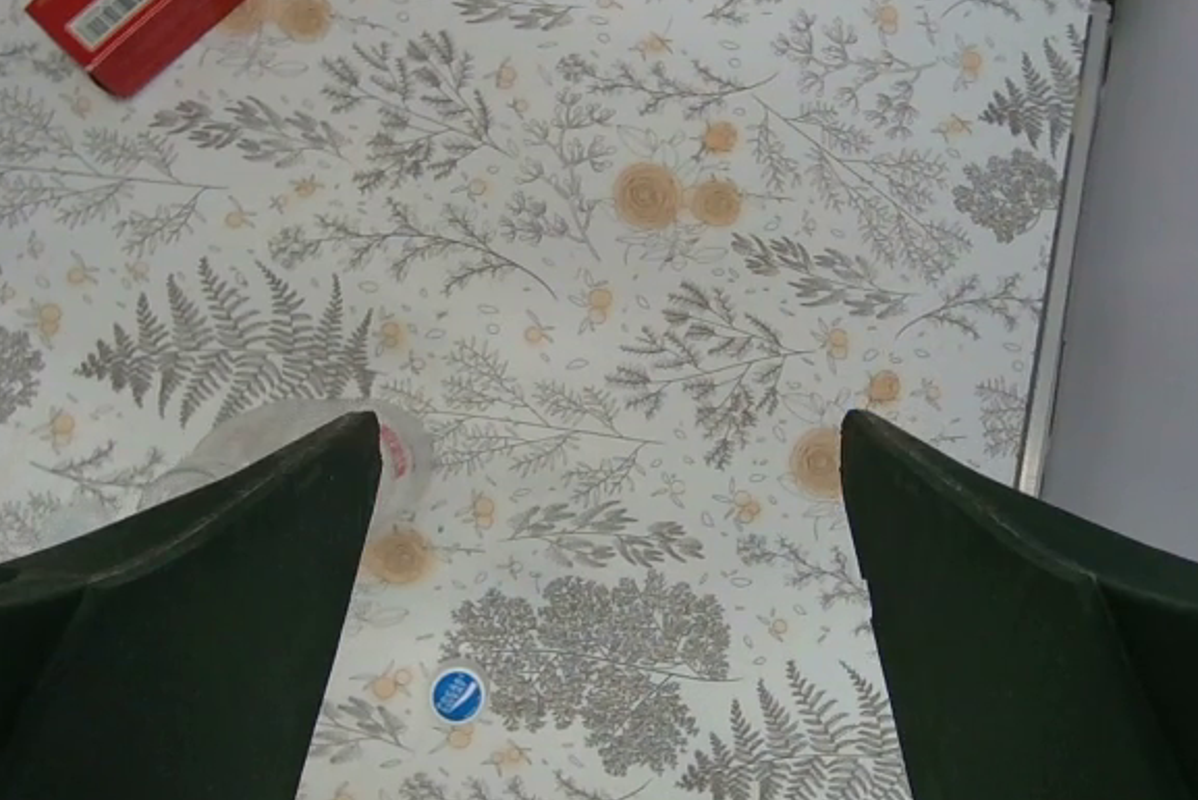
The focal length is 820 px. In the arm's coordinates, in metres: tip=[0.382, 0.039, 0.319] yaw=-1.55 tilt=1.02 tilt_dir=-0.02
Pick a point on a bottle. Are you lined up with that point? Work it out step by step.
Bottle: at (252, 435)
Where the gripper would land if lowered straight down: (571, 442)
Offset right in the picture: about -0.171 m
Offset up in the picture: about 0.002 m
Picture right, in the arm's axes = (cos(yaw), sin(yaw)) = (cos(-1.55), sin(-1.55)) = (0.021, -1.000)
Picture up, in the arm's axes = (-sin(yaw), cos(yaw)) = (1.000, 0.021)
Move = offset right * picture right + offset up * picture up = -0.171 * (0.021, -1.000) + 0.002 * (1.000, 0.021) = (-0.002, 0.171) m
New position = tip + move = (0.382, 0.039) + (-0.002, 0.171) = (0.380, 0.210) m
Distance to move = sqrt((-0.002)^2 + 0.171^2) = 0.171 m
Lined up (within 0.02 m)? 0.171 >= 0.02, so no
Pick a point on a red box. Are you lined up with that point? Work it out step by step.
Red box: at (131, 5)
Where the gripper would land if lowered straight down: (571, 442)
Offset right in the picture: about -0.231 m
Offset up in the picture: about 0.220 m
Picture right, in the arm's axes = (cos(yaw), sin(yaw)) = (cos(-1.55), sin(-1.55)) = (0.021, -1.000)
Picture up, in the arm's axes = (-sin(yaw), cos(yaw)) = (1.000, 0.021)
Move = offset right * picture right + offset up * picture up = -0.231 * (0.021, -1.000) + 0.220 * (1.000, 0.021) = (0.215, 0.236) m
New position = tip + move = (0.382, 0.039) + (0.215, 0.236) = (0.597, 0.275) m
Distance to move = sqrt(0.215^2 + 0.236^2) = 0.319 m
Lined up (within 0.02 m)? 0.319 >= 0.02, so no
